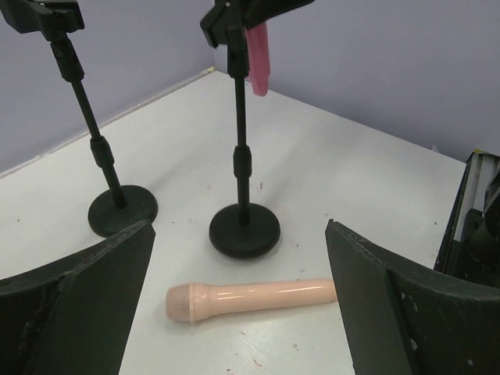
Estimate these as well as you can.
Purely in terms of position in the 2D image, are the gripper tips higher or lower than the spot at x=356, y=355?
higher
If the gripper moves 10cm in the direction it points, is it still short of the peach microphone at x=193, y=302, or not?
nope
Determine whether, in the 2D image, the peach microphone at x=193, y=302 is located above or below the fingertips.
below
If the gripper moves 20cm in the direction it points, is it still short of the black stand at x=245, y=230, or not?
nope
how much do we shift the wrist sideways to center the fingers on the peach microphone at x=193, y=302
left: 6.4cm
